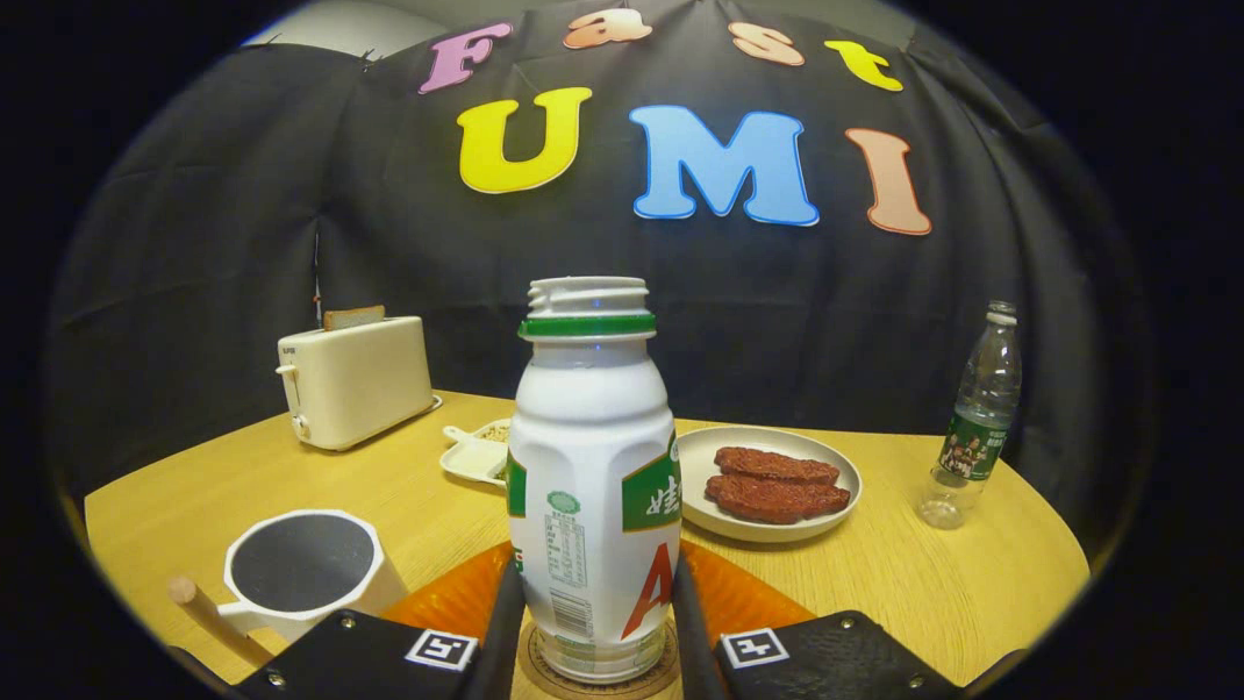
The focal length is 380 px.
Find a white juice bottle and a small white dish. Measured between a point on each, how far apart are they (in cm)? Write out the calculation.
White juice bottle: pixel (594, 473), depth ≈ 9.0 cm
Small white dish: pixel (478, 456), depth ≈ 42.8 cm
Gap across the image ≈ 15.9 cm
Depth gap = 42.8 - 9.0 = 33.8 cm
Total distance = √(gap across the image² + depth gap²) = √(15.9² + 33.8²) = 37.4 cm
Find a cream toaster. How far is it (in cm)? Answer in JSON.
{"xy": [356, 379], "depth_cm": 46.9}
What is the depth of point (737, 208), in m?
0.603
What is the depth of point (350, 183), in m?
0.798
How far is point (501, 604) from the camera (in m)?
0.091
